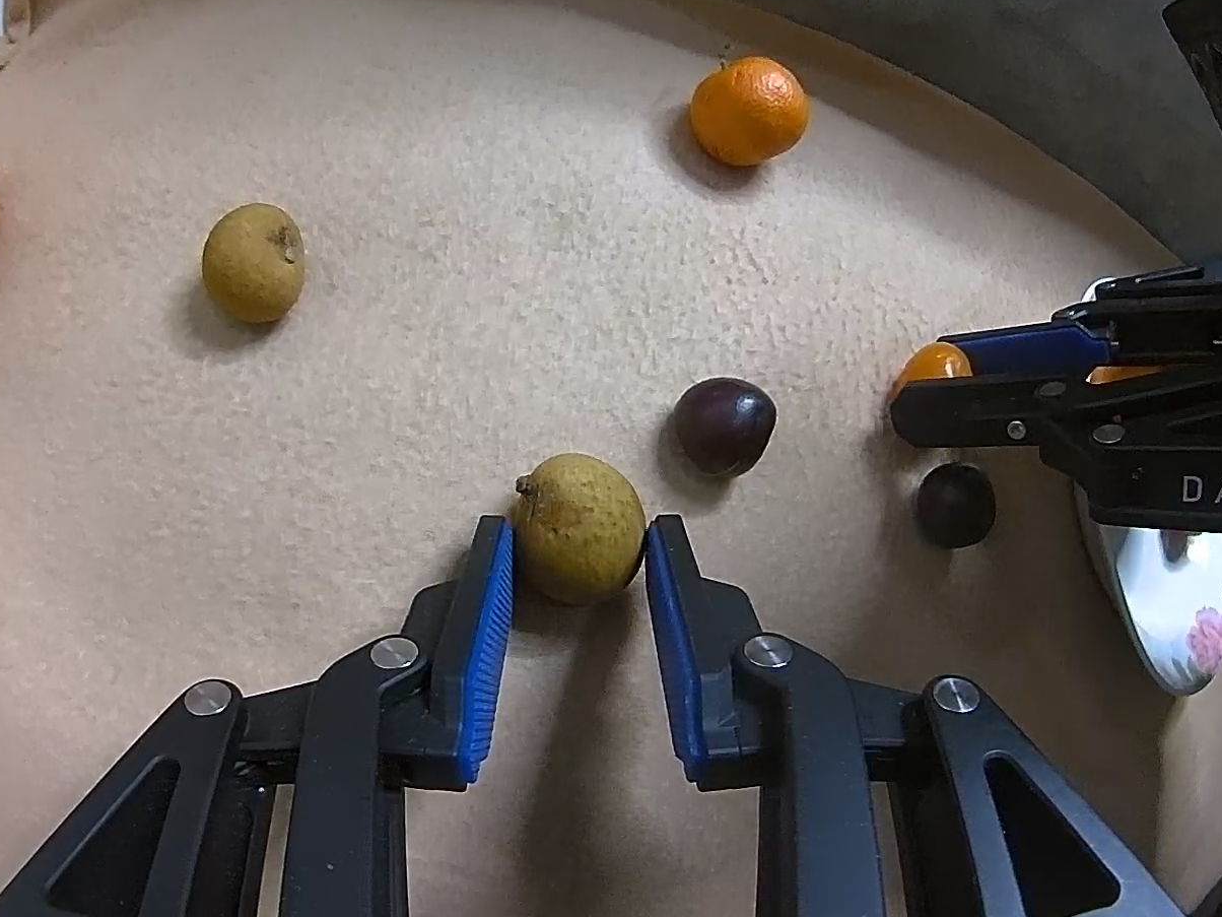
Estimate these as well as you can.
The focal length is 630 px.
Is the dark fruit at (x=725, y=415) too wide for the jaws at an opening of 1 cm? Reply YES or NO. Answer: YES
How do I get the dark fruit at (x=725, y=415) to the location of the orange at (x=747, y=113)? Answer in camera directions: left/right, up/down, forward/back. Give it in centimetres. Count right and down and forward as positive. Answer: 1.6, -8.5, 3.0
